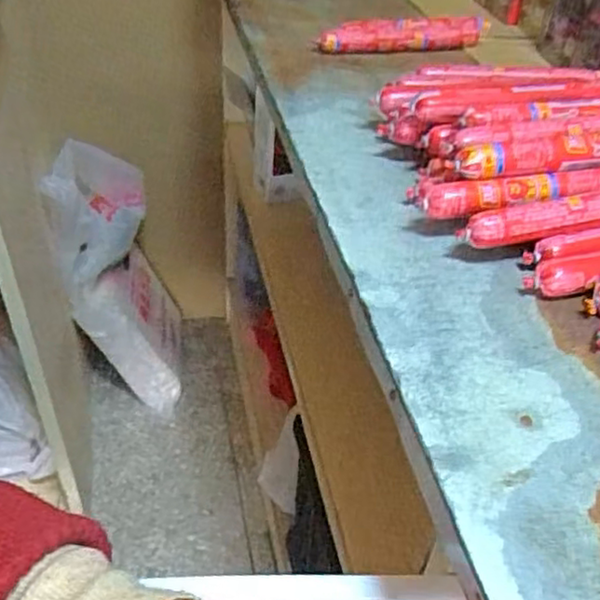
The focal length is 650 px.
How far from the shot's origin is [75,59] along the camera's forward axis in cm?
117.3

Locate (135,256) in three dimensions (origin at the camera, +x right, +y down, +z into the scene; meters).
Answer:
(-0.318, -0.084, 1.270)

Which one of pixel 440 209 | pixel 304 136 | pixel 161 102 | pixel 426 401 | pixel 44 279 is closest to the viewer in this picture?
pixel 426 401

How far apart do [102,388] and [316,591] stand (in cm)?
108.9

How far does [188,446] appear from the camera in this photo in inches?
48.82

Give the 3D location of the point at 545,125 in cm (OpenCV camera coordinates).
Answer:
(14.6, -10.4, 39.0)

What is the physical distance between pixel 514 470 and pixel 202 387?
3.889 ft

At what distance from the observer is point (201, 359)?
1.40 metres

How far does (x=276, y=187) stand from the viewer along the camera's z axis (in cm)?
97.3

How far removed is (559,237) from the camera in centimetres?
35.8

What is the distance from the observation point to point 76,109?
1260 mm

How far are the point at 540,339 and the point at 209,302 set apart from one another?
48.70 inches

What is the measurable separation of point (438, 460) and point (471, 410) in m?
0.03

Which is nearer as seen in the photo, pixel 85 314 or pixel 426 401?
pixel 426 401

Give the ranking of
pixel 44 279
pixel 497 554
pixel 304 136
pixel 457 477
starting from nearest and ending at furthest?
pixel 497 554 → pixel 457 477 → pixel 304 136 → pixel 44 279

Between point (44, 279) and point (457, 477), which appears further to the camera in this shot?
point (44, 279)

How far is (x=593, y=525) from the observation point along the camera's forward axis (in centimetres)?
24.1

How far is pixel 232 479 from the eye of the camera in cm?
119.3

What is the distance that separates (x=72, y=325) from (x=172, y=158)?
0.39m

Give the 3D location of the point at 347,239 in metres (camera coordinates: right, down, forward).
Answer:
(0.027, -0.034, 0.375)

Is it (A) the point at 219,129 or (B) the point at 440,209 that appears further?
(A) the point at 219,129

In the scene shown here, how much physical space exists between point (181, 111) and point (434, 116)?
876 mm

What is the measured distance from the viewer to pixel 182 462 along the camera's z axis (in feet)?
3.98
